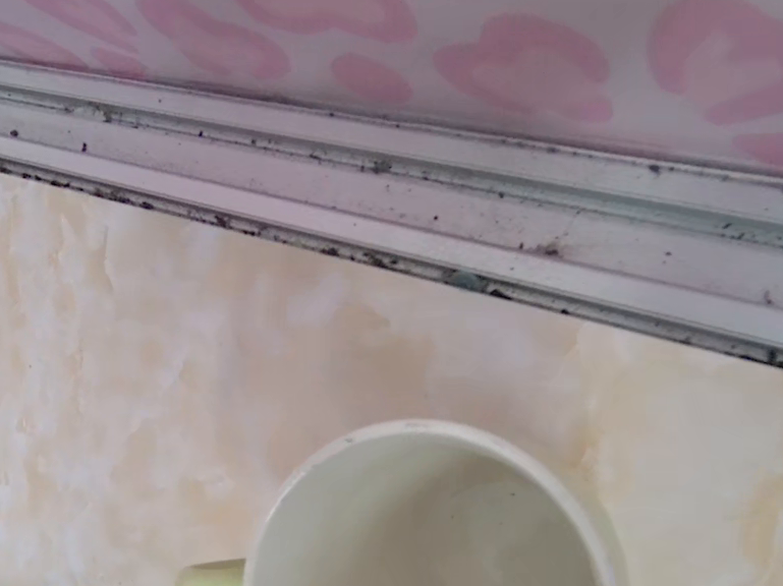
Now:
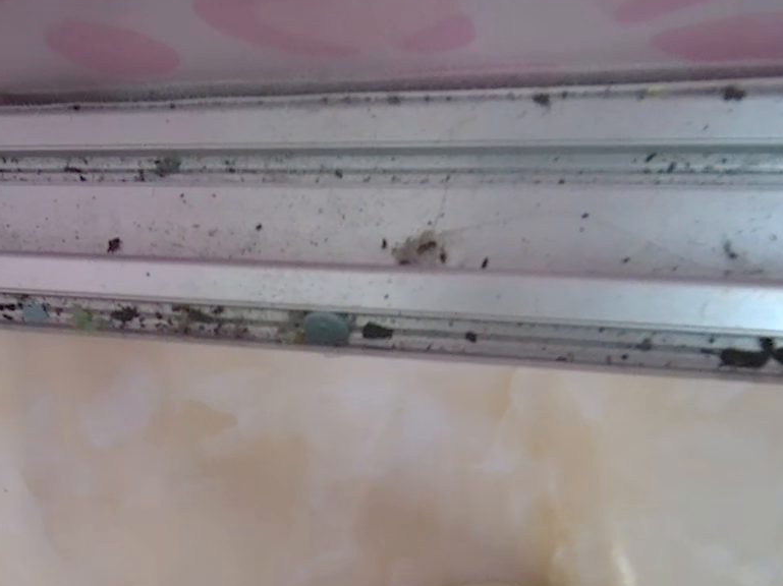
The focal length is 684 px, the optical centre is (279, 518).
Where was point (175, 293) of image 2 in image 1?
[370, 241]
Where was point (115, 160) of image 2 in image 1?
[346, 155]
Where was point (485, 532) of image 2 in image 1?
[539, 431]
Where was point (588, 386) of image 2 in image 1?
[630, 342]
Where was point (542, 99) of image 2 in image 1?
[654, 168]
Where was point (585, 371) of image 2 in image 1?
[631, 332]
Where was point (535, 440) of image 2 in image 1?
[587, 372]
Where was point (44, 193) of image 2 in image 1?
[292, 167]
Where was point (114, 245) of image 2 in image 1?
[331, 210]
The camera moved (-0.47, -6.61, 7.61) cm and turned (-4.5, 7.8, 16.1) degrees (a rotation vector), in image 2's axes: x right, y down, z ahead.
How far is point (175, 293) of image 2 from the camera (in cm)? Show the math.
Same point in image 1: (370, 241)
Lens distortion: small, but non-square pixels can throw off triangulation
Estimated depth ≈ 18.0 cm
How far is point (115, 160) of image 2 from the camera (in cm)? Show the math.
Same point in image 1: (346, 155)
Lens distortion: small, but non-square pixels can throw off triangulation
Estimated depth ≈ 21.1 cm
